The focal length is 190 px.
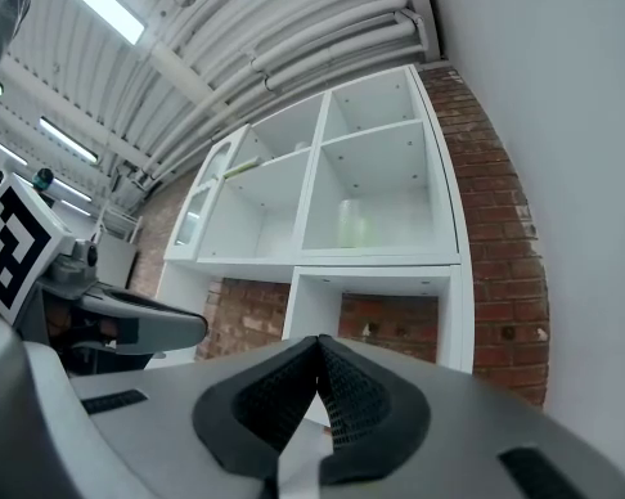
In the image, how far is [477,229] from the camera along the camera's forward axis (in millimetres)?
468

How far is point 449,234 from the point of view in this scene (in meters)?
0.25

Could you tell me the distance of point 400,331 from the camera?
504 millimetres

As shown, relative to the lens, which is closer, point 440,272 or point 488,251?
point 440,272

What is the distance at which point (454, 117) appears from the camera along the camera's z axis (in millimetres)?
614

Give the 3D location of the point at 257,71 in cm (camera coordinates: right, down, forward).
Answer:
(-36.9, -114.6, 95.6)

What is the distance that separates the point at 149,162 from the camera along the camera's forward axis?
2042 mm

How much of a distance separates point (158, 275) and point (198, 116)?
1421 mm

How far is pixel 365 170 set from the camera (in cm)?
51.5

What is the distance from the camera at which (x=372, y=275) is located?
0.29m

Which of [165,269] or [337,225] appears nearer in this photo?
[337,225]

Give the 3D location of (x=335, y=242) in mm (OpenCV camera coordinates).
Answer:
(60, -19, 516)

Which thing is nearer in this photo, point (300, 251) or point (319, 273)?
point (319, 273)

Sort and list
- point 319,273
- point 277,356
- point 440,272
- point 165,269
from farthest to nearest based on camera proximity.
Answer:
point 165,269 > point 319,273 > point 440,272 > point 277,356

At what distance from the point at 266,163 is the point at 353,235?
35.3 cm

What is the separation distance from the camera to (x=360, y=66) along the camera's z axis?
85.7cm

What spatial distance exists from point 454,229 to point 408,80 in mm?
511

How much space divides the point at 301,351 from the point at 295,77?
4.816 feet

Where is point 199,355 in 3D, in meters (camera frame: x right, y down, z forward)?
(-0.587, 0.558, 0.881)

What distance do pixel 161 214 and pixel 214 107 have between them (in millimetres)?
1511

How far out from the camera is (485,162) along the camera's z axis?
50.3cm

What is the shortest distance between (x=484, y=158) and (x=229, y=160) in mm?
964

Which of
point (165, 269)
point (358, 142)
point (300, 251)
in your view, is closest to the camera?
point (300, 251)
